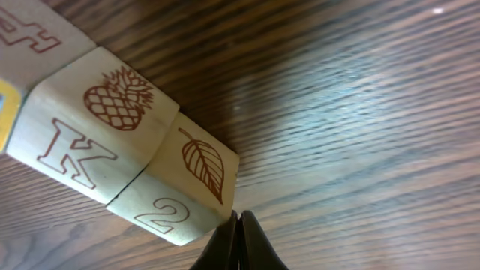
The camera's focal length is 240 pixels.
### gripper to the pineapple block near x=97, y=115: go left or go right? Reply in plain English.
In this image, the pineapple block near x=97, y=115 sits on the gripper's left.

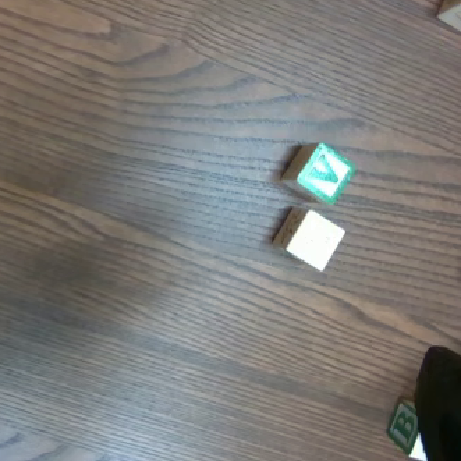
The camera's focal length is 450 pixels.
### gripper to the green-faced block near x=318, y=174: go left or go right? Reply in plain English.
In this image, the green-faced block near x=318, y=174 sits on the gripper's right.

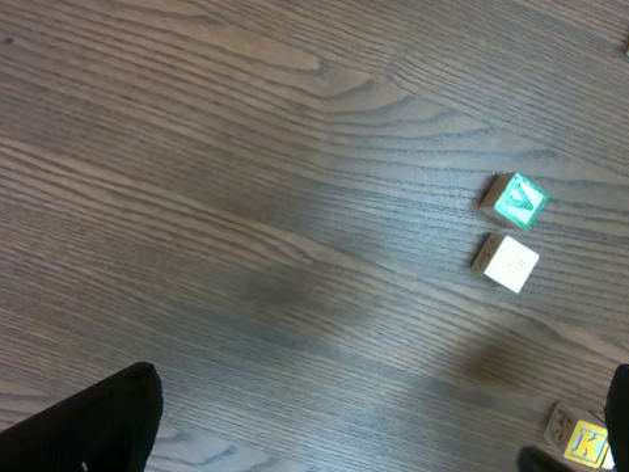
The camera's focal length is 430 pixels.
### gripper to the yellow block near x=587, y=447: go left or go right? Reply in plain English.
In this image, the yellow block near x=587, y=447 sits on the gripper's right.

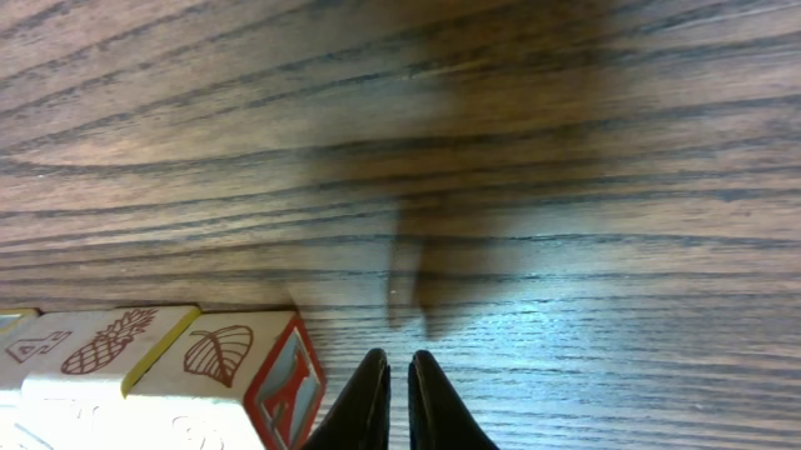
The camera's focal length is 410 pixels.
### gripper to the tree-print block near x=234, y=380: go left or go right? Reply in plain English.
In this image, the tree-print block near x=234, y=380 sits on the gripper's left.

